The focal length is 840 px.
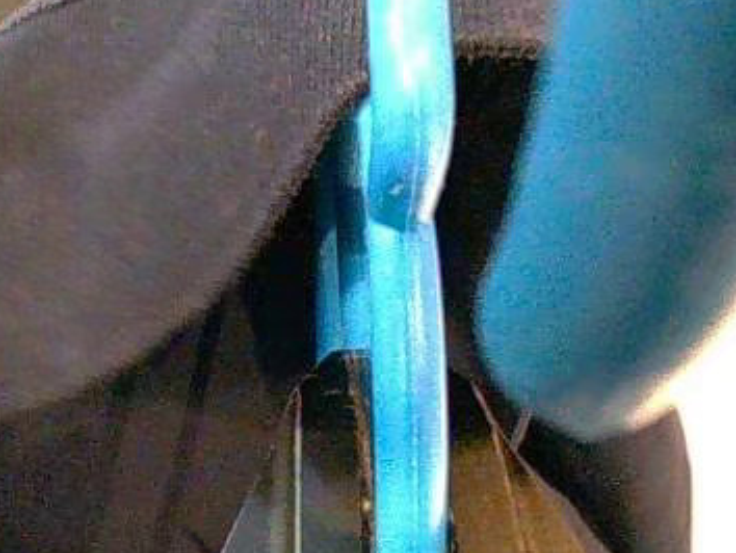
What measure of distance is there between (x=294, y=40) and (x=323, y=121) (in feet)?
0.035

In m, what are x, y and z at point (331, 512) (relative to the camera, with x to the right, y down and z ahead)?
(-0.003, 0.020, 0.073)

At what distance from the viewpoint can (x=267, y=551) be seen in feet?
0.230

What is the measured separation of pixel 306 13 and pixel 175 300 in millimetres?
31

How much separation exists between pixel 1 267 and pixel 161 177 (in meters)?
0.023

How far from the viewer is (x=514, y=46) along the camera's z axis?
0.074 m

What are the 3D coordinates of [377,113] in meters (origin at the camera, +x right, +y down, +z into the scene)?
(0.001, -0.013, 0.066)

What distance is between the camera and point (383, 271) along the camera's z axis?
0.068 metres

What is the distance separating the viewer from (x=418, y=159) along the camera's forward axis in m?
0.066

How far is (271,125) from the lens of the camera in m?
0.079

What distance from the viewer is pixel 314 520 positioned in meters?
0.072

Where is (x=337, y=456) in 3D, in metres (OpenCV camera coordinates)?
(-0.003, 0.017, 0.078)

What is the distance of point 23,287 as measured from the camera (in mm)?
90

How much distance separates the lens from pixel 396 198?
6.8 cm

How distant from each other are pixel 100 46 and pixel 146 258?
0.035 meters

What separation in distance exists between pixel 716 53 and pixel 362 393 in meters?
0.045

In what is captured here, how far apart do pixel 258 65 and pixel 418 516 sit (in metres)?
0.045

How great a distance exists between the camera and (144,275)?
0.084 metres
